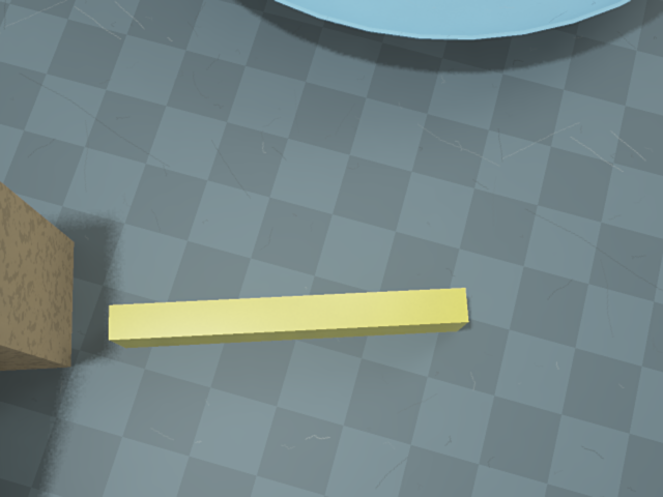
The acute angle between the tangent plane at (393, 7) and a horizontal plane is 30 deg.
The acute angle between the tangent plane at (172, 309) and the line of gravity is 90 deg.
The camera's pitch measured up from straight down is 14 deg.
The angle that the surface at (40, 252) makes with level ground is 90 deg.
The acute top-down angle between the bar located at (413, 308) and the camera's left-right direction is 3 deg.
